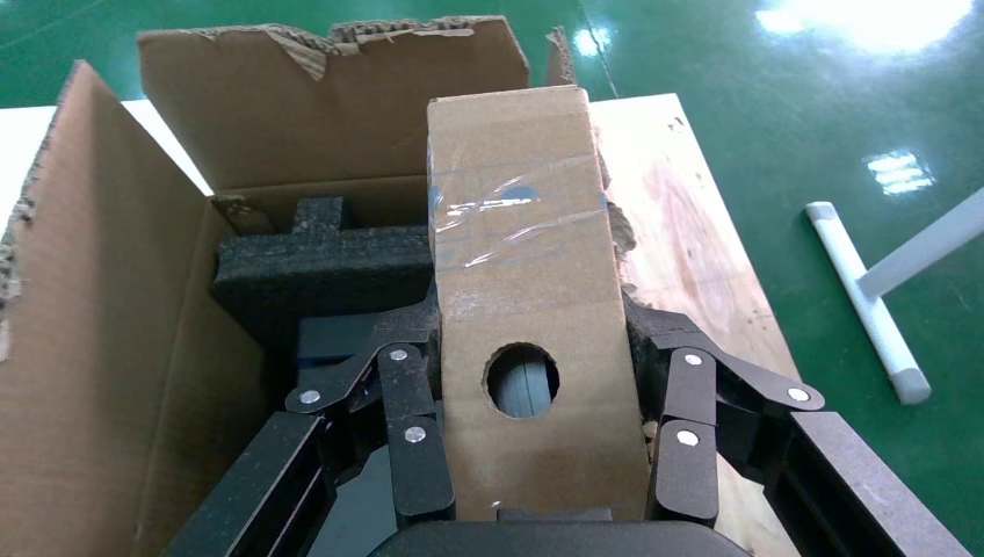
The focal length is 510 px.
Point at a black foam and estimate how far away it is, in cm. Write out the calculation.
Position in the image: (313, 262)
Edges: (298, 205), (341, 313)
Span in pixels = √((341 − 298)² + (313 − 205)²) = 116 px
Physical span ≈ 9.9 cm
Distance from the camera = focal length × physical span / span in pixels = 510 × 9.9 / 116 = 43.5 cm
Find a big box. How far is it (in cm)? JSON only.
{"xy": [116, 349], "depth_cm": 30.0}
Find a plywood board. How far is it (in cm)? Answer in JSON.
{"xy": [685, 221], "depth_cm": 109.5}
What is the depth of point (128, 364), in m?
0.308
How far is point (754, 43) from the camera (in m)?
1.482
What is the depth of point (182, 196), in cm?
38.3
